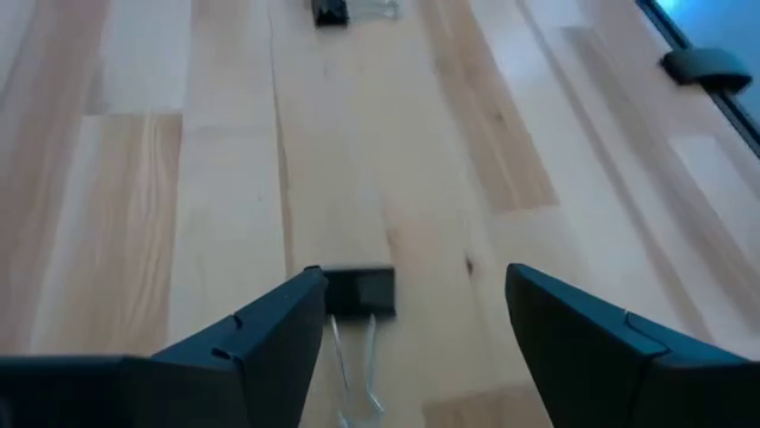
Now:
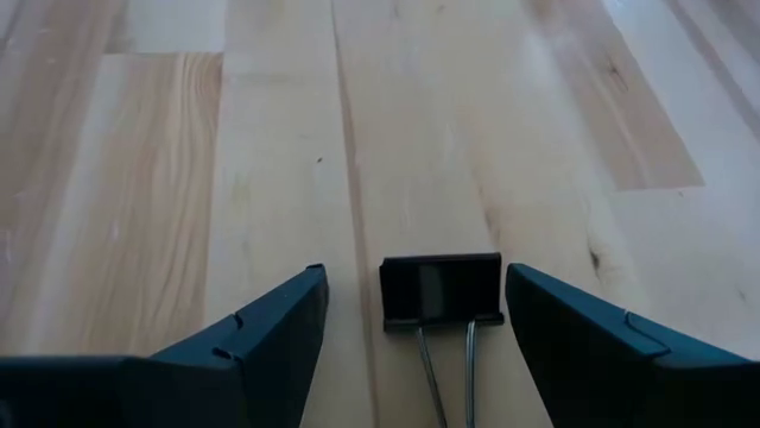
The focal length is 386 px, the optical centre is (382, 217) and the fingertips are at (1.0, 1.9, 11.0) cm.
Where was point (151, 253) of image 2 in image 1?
[127, 274]
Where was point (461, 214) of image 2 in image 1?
[367, 235]
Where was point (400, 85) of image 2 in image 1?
[326, 135]
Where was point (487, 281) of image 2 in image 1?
[386, 285]
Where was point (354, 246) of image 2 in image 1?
[284, 263]
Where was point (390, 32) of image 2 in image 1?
[320, 91]
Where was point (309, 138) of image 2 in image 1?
[250, 180]
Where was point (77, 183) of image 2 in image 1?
[66, 221]
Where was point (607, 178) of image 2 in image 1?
[485, 203]
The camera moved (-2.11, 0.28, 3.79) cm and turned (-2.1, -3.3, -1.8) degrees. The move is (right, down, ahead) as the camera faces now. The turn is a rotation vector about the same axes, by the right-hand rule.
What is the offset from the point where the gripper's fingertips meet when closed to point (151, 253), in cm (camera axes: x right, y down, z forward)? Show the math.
In image 1: (127, 274)
Lens distortion: small
Without the rotation = (127, 274) rotated by (2.1, 3.3, 1.8) degrees = (157, 251)
Parallax in x = 157 - 151 = 6 px, too small to triangulate
Estimated depth ~ 10.5 cm
Right of the camera = (x - centre x) * depth / focal length = (151 - 382) * 10.5 / 386 = -6.3 cm
Down from the camera = (y - centre y) * depth / focal length = (253 - 217) * 10.5 / 386 = 1.0 cm
From the fingertips = (right, down, depth) - fingertips = (-6.3, 1.0, 10.5) - (1.0, 1.9, 11.0) = (-7.3, -0.9, -0.5) cm
Would closing now pinch that exact spot? no
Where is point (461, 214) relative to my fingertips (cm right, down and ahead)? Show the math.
In image 1: (367, 235)
Lens distortion: small
Without the rotation = (367, 235) rotated by (2.1, 3.3, 1.8) degrees = (389, 221)
Parallax in x = 389 - 461 = -72 px
Pixels from centre = 389 - 382 = 7 px
Depth = (focal length * move right - pixels from centre * move ahead) / parallax = (386 * (-2.11) - 7 * 3.79) / (-72) = (-814.46 - 26.53) / (-72) = -840.99 / (-72) = 11.7 cm
Right of the camera = (x - centre x) * depth / focal length = (461 - 382) * 11.7 / 386 = 2.4 cm
Down from the camera = (y - centre y) * depth / focal length = (214 - 217) * 11.7 / 386 = -0.1 cm
From the fingertips = (right, down, depth) - fingertips = (2.4, -0.1, 11.7) - (1.0, 1.9, 11.0) = (1.4, -2.0, 0.7) cm
Would closing now pinch that exact spot? maybe
